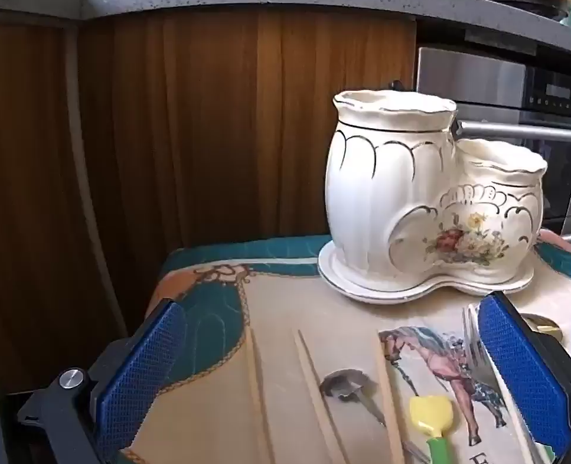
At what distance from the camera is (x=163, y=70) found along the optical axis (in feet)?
1.364

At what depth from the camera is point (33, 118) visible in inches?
12.73

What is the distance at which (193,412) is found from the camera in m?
0.185

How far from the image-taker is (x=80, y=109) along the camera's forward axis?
42.4 cm

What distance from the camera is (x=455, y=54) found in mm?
436

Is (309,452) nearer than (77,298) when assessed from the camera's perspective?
Yes

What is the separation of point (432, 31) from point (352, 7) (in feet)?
0.580

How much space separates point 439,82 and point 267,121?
9.90 inches

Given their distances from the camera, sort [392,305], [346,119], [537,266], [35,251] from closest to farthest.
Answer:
[346,119] < [392,305] < [537,266] < [35,251]

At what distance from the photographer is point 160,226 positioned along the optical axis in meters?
0.512

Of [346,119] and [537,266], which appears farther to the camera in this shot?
[537,266]

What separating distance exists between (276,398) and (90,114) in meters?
0.432

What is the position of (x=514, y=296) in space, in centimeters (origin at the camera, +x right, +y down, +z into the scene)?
(19.1, 6.0, 26.2)

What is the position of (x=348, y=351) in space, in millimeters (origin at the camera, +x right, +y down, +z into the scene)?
(40, 80, 231)

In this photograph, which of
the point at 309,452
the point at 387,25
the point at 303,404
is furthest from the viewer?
the point at 387,25

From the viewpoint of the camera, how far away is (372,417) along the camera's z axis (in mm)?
181

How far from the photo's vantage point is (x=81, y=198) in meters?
0.467

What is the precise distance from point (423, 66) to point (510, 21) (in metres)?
0.161

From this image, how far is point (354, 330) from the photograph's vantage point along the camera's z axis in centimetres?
24.9

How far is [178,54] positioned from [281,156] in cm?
19.6

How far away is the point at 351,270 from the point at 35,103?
38.1 cm

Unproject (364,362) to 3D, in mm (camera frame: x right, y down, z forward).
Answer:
(48, 85, 221)

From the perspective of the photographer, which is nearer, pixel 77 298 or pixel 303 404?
pixel 303 404
